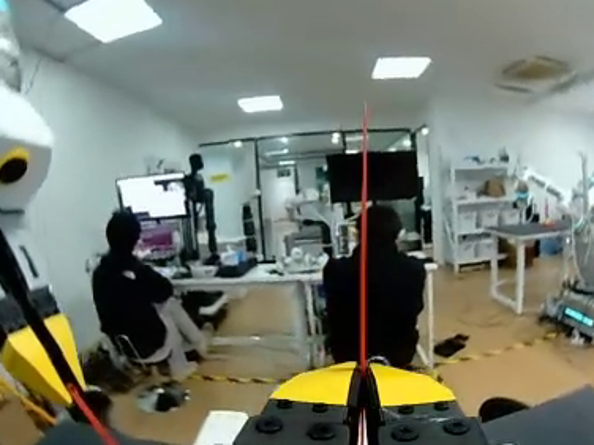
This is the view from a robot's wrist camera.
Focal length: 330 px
**Question:** At what distance from the camera does the spot at pixel (572,37) appear?
**Answer:** about 1.95 meters

**Question:** What's the depth of the spot at pixel (139,117) in this frame?
**Answer:** about 3.97 meters

**Question:** What depth would a depth sensor at the camera report for the spot at pixel (422,21)?
**Answer:** about 2.30 meters

**Question:** how far away is the spot at pixel (139,117) from the spot at pixel (422,21)
**Answer:** about 3.58 meters

**Question:** Between the spot at pixel (572,37) and the spot at pixel (291,284), what's the distance?
**Answer:** about 3.31 meters

**Question:** I'd like the distance from the camera to the spot at pixel (550,341).
**Answer:** about 1.84 meters

